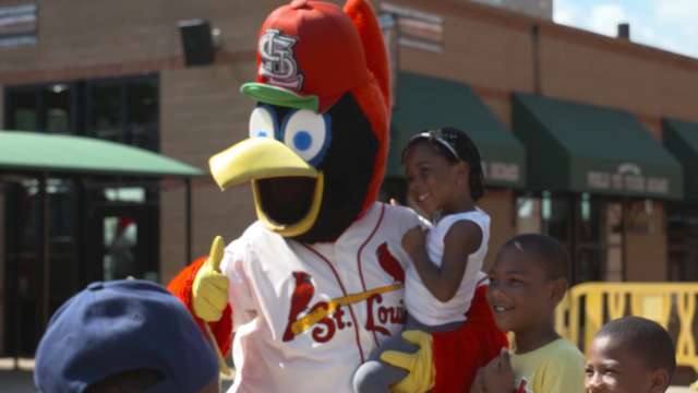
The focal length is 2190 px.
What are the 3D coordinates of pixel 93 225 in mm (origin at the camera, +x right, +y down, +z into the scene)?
(-3423, 387, 29256)

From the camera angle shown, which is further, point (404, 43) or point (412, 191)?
point (404, 43)

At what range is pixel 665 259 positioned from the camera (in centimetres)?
4034

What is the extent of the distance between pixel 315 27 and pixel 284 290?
3.10 ft

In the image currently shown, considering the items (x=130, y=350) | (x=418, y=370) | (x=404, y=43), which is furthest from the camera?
(x=404, y=43)

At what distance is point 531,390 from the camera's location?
20.2 ft

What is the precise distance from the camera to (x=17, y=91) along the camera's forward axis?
3084cm

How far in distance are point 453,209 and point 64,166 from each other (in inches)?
591

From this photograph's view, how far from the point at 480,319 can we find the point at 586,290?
1335cm

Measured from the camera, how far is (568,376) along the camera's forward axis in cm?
607

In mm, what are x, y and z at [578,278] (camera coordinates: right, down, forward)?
(3875, 1390, 36897)

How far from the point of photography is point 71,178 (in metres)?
24.8

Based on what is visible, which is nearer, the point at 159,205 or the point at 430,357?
the point at 430,357

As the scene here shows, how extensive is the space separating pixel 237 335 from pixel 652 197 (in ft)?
98.1

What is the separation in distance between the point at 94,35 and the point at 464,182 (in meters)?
23.4

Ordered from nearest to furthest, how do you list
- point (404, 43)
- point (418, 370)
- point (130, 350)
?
point (130, 350) < point (418, 370) < point (404, 43)

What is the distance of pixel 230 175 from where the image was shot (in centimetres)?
654

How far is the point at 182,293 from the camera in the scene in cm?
688

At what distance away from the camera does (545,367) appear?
20.1 feet

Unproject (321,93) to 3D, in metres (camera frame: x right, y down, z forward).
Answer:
(-0.09, -0.34, 7.30)

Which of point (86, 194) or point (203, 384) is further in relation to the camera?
point (86, 194)

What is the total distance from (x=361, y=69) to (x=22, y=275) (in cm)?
2301

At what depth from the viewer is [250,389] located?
7.09 meters
